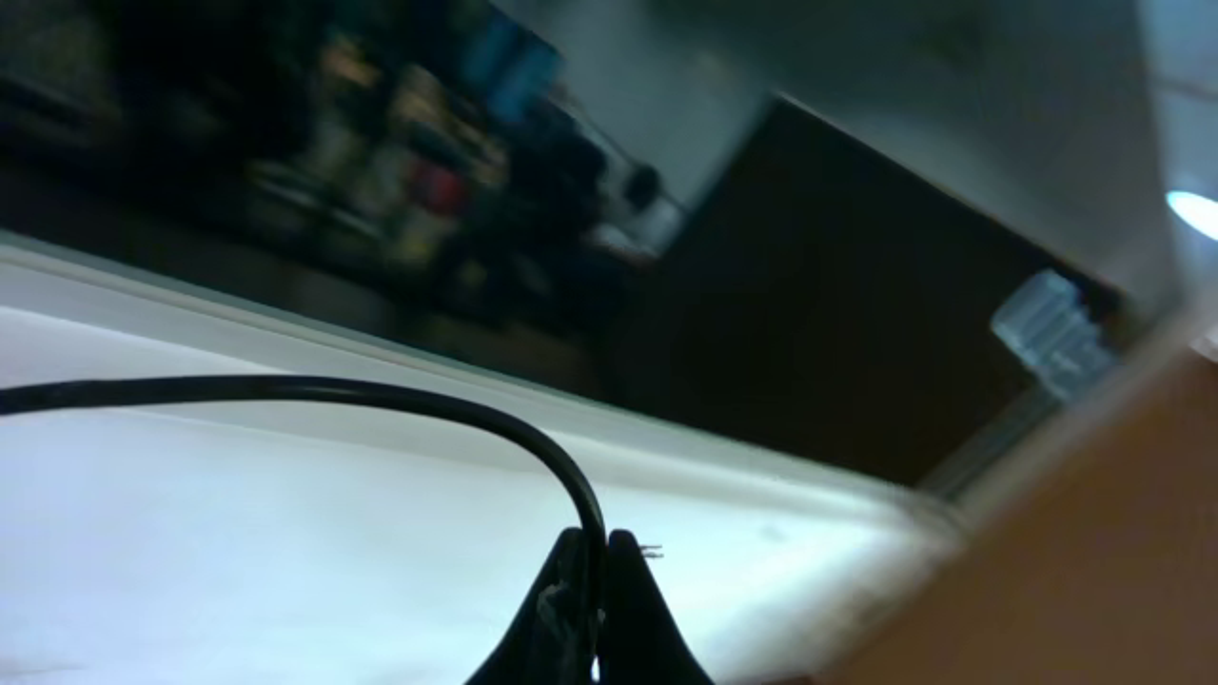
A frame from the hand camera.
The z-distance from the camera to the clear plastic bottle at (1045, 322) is seventy-three centimetres.
